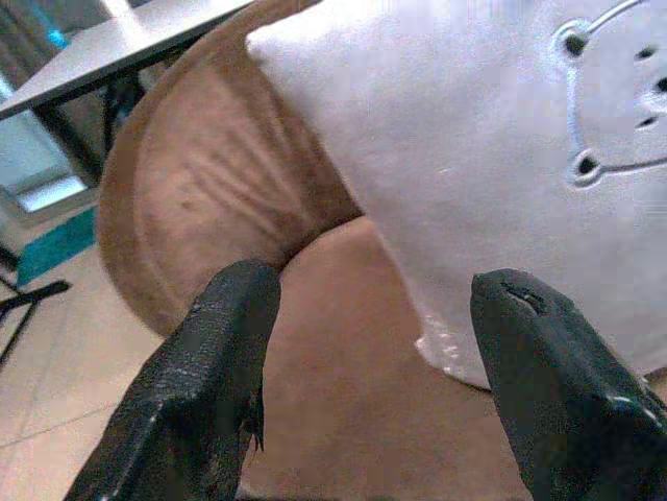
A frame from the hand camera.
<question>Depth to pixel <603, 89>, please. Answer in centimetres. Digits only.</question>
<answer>20.6</answer>
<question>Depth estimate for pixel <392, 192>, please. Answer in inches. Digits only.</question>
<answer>10.8</answer>
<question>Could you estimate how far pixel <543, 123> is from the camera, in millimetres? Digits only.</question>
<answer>221</answer>
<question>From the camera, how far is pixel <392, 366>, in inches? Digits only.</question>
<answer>20.7</answer>
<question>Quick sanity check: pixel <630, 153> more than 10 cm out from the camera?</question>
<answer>yes</answer>
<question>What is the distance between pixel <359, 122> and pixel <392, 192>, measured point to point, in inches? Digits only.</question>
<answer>1.9</answer>
